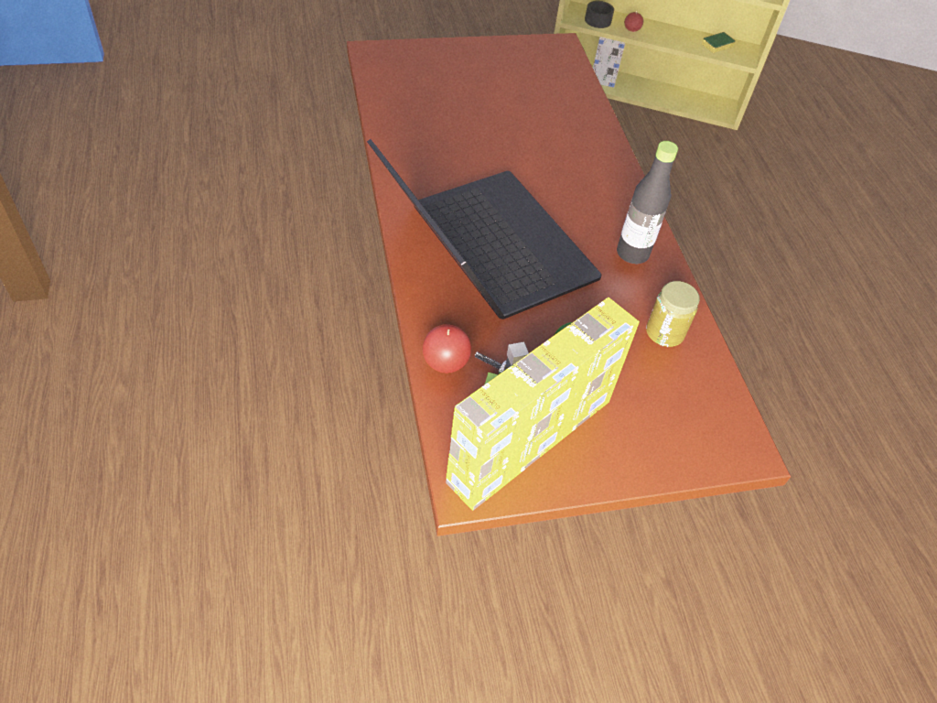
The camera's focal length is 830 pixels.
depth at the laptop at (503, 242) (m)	1.45
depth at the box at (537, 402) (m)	1.04
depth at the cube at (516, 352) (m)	1.17
